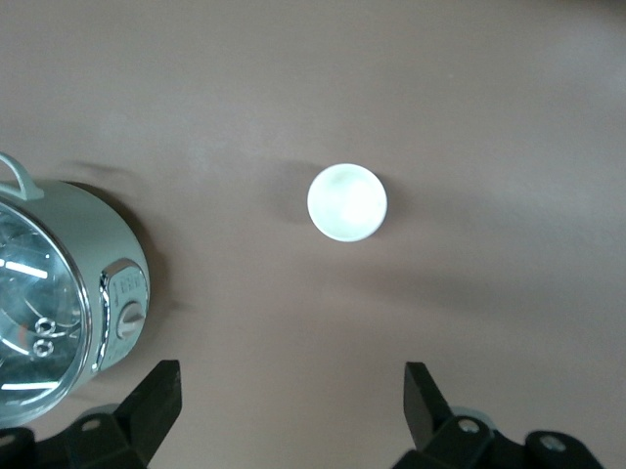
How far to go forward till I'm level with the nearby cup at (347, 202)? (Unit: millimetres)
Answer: 235 millimetres.
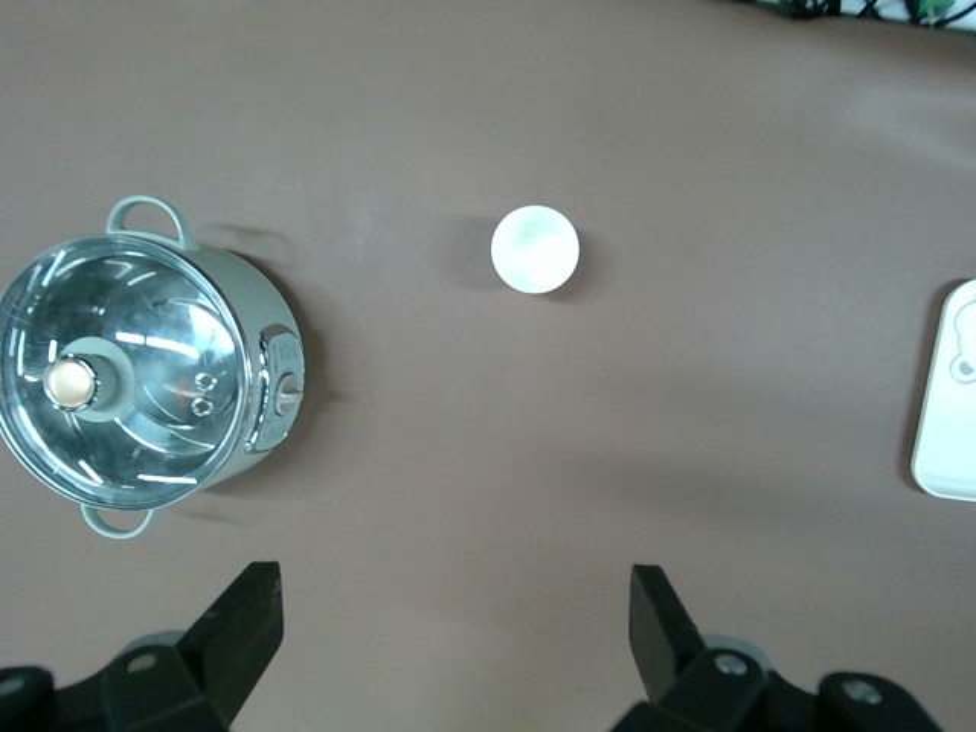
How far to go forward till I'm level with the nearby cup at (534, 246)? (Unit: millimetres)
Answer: 391 millimetres.
